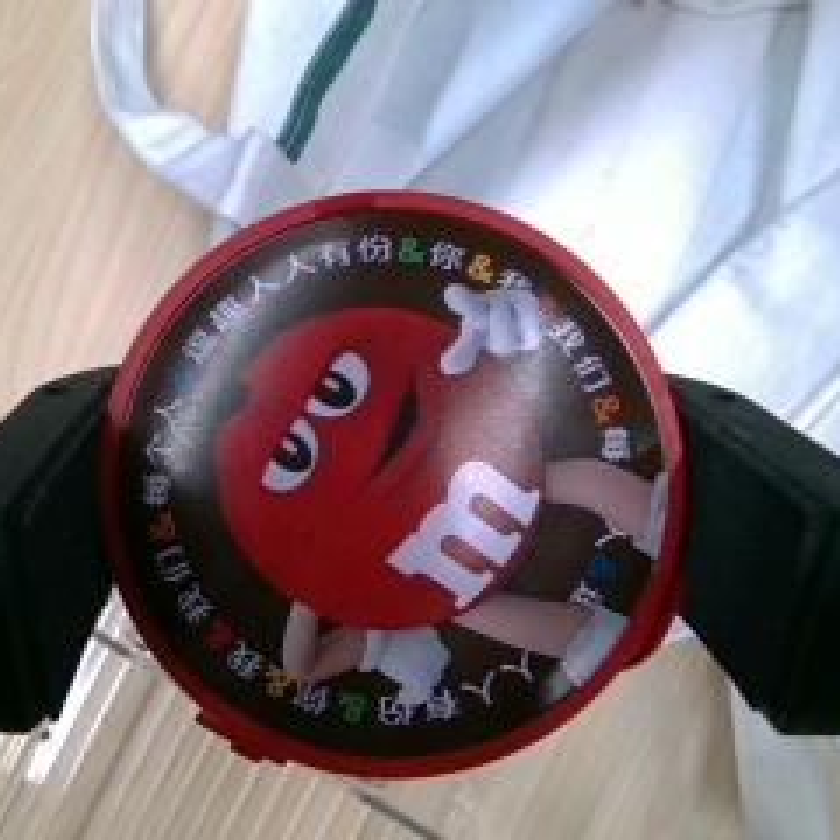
For the white cloth bag seen at x=789, y=159, the stationary target, which direction must the round tin seen at x=393, y=463 be moved horizontally in the image? Right.
To be at the round tin seen at x=393, y=463, must the white cloth bag seen at x=789, y=159 go farther from the camera or closer to it? Closer.
Quick one: the round tin seen at x=393, y=463 narrower than 4 cm? (yes/no) No.
As seen in the frame, should the round tin seen at x=393, y=463 be carried up or down to reach the white cloth bag seen at x=789, y=159? Up.
